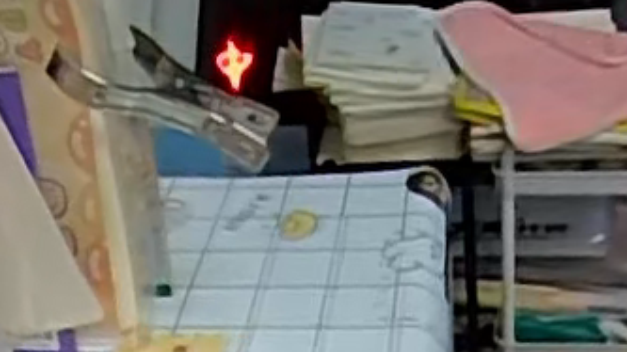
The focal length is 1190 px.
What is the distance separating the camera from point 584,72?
1.53 metres

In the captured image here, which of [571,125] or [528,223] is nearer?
[571,125]

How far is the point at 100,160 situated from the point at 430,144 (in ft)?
2.55

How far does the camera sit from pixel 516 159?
1.44m

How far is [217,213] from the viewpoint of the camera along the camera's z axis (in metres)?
0.96

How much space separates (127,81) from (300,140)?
83.6cm

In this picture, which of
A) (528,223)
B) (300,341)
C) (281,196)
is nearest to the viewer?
(300,341)

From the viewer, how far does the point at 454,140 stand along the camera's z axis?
1461 mm

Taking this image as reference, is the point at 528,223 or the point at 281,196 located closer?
the point at 281,196

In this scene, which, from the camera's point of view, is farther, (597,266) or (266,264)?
(597,266)

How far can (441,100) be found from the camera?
1.43 meters

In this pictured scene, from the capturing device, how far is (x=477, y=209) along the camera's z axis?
1669 mm

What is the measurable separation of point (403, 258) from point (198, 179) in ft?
0.72

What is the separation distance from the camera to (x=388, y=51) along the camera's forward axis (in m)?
1.50

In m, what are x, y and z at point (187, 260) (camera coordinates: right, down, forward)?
(-0.094, 0.063, 0.890)

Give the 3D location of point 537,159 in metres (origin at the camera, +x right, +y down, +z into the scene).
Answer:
(0.273, -0.021, 1.450)

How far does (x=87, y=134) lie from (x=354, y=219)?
0.27 meters

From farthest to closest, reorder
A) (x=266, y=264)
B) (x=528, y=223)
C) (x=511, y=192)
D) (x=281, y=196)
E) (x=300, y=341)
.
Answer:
(x=528, y=223) → (x=511, y=192) → (x=281, y=196) → (x=266, y=264) → (x=300, y=341)

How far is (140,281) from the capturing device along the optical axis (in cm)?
81.2

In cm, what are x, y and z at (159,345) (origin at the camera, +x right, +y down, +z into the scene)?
(-10.3, 11.3, 79.2)

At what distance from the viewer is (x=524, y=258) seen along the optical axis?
159.6 centimetres

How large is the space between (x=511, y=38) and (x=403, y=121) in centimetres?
21.1

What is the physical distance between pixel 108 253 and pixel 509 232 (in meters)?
0.87
